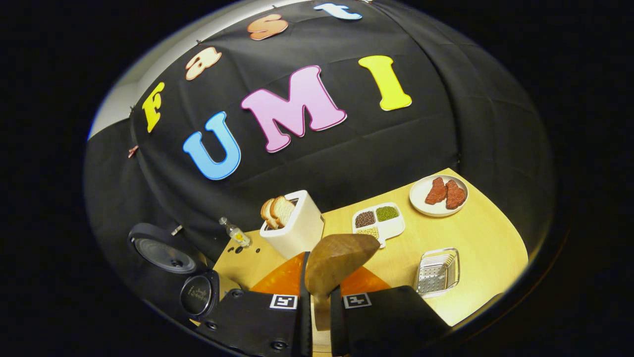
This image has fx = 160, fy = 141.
closer one? the surface at 383,220 / the surface at 289,191
Reply in plain English. Of the surface at 289,191 and the surface at 383,220, the one nearer the lens is the surface at 383,220.
Camera-to-surface at 330,107 range? Reply in plain English. The distance between the lens and the surface at 330,107 is 22.5 in.
Tell me the distance from the camera to the surface at 393,221. Reply in plain English. The surface at 393,221 lies at roughly 16.9 in from the camera.
I need to know if the surface at 405,78 is closer than 49 in to the camera. Yes.
Roughly how far is the surface at 383,220 from the surface at 330,107 in the actual scene? Reply in plain English. The estimated distance from the surface at 330,107 to the surface at 383,220 is 20.1 in.
Which is farther from the spot the photo was taken from, the surface at 408,209 or the surface at 343,202? Reply in plain English. Of the surface at 408,209 and the surface at 343,202, the one with the larger depth is the surface at 343,202.
dist the surface at 408,209 to the surface at 343,202? Reply in plain English. Between the surface at 408,209 and the surface at 343,202, the distance is 13.3 in.
